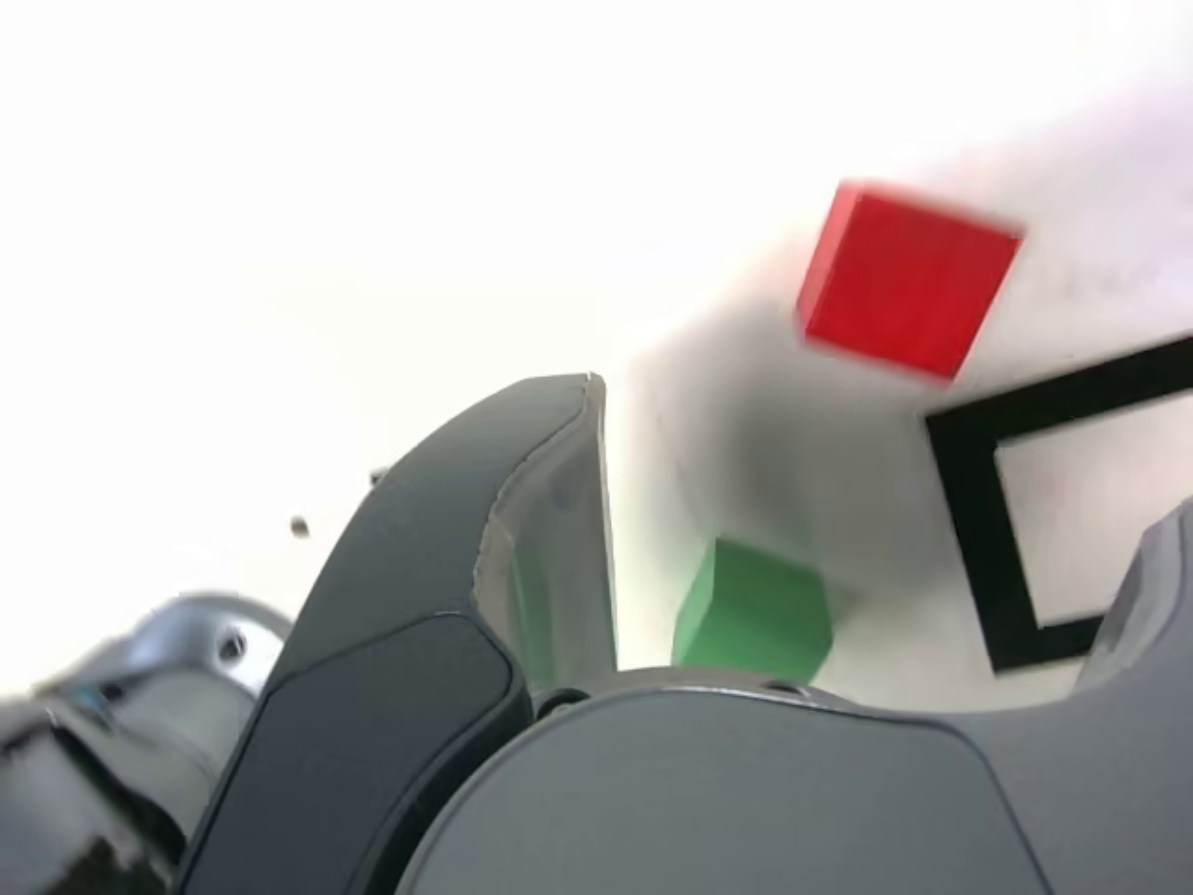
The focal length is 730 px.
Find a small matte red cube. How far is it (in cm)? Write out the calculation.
Position in the image: (905, 271)
Opposite edges: (882, 359), (929, 202)
Apparent size = sqrt((929 - 882)^2 + (359 - 202)^2) = 164 px
Actual size: about 3.9 cm
Depth = focal length * actual size / apparent size = 730 * 3.9 / 164 = 17.4 cm
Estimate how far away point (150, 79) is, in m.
0.230
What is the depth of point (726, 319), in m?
0.228
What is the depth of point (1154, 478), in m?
0.222
